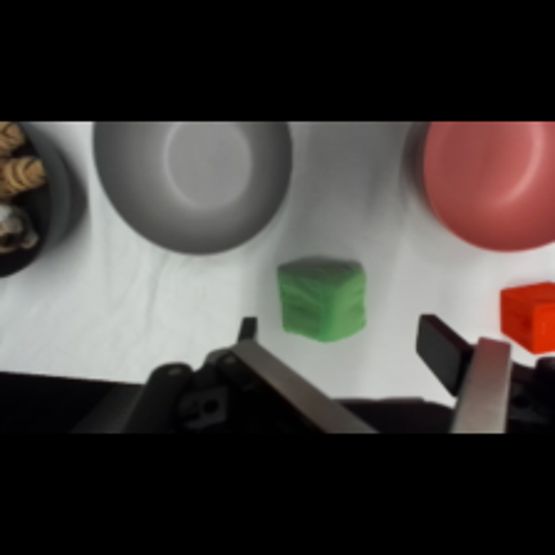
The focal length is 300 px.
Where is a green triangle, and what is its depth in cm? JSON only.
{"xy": [323, 298], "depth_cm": 31.6}
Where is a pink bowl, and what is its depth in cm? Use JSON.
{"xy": [489, 187], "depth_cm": 31.1}
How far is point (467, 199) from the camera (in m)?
0.31
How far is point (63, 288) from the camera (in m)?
0.36
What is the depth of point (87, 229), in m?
0.34
